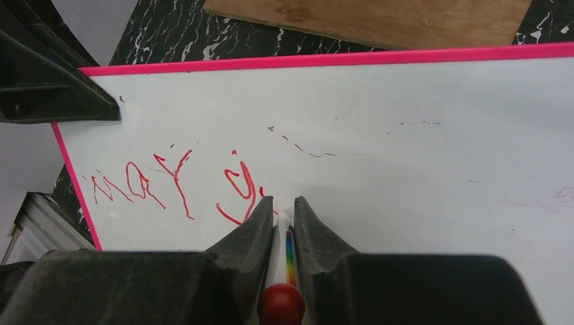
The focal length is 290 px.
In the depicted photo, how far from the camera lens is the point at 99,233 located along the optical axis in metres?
0.257

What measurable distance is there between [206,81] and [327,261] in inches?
5.58

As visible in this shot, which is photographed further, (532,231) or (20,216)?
(20,216)

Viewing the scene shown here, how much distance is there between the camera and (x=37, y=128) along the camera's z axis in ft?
1.878

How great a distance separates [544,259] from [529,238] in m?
0.014

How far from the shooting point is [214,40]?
18.71 inches

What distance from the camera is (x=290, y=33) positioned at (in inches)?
16.23

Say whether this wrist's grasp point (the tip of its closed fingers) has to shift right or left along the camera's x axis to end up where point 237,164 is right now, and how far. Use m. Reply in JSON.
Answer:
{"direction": "left", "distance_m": 0.025}

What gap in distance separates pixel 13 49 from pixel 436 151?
0.860ft

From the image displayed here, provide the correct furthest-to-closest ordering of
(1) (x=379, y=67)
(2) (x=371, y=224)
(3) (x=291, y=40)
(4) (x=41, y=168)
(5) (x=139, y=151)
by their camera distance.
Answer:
1. (4) (x=41, y=168)
2. (3) (x=291, y=40)
3. (5) (x=139, y=151)
4. (2) (x=371, y=224)
5. (1) (x=379, y=67)

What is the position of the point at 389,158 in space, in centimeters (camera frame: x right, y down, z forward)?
(5.6, -0.4, 16.0)

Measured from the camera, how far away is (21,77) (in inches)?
7.71

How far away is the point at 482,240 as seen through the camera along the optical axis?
15.8cm

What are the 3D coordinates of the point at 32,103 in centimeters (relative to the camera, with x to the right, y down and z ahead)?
(-18.2, -4.5, 20.8)

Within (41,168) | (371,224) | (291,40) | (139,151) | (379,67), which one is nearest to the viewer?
(379,67)

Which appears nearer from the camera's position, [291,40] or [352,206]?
[352,206]

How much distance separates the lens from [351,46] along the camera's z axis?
14.46 inches

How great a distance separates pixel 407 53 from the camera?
0.458 ft

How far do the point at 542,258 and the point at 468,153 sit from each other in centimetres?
6.9

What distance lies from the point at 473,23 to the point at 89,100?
14.23 inches

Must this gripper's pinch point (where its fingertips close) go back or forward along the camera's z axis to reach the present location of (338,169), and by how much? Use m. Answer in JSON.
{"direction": "forward", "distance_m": 0.022}

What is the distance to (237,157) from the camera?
0.189 metres

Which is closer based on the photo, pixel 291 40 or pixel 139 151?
pixel 139 151

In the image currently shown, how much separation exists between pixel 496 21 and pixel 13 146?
2.578ft

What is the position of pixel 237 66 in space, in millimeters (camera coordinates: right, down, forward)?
(-28, -57, 167)

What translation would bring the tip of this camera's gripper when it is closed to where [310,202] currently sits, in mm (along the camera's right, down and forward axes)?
(22, 5, 34)

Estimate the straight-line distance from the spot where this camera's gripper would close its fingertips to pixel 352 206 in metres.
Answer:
0.055
